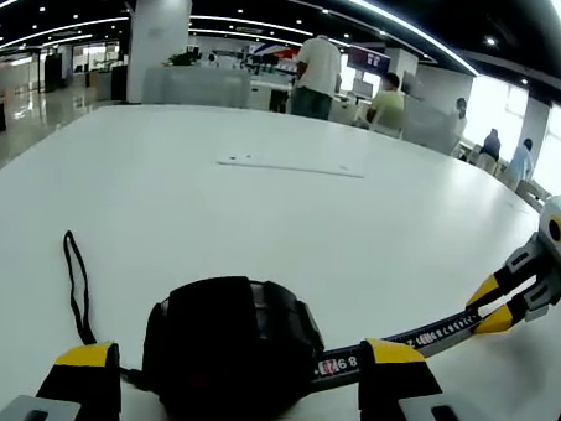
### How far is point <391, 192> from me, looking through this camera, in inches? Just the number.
17.6

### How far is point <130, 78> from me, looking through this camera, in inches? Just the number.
143.5

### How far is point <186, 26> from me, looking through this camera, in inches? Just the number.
143.3

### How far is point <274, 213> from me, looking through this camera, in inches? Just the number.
12.4

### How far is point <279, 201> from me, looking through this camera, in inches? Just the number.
13.5

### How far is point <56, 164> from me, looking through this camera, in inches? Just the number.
13.1

